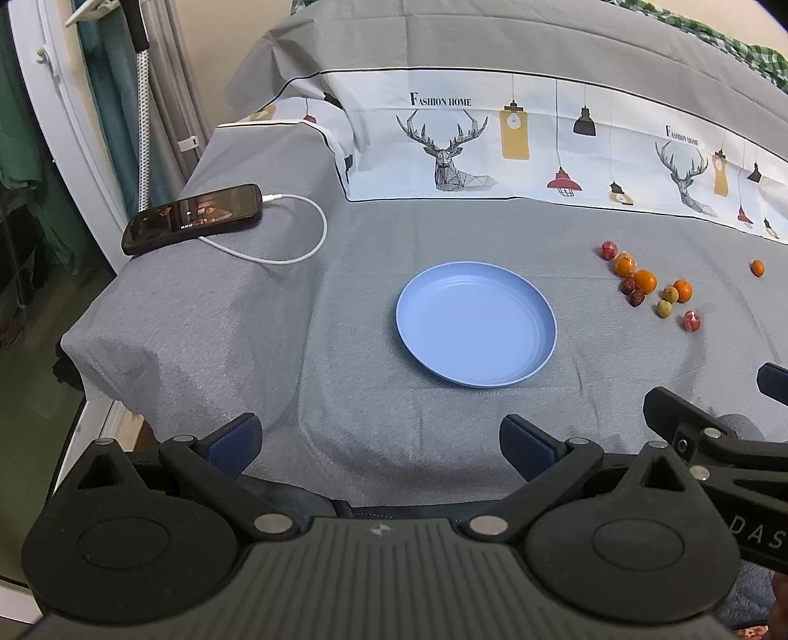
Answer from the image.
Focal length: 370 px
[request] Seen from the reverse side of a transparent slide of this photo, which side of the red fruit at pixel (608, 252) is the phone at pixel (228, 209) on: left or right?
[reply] right
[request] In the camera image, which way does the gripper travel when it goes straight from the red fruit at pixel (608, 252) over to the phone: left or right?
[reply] left
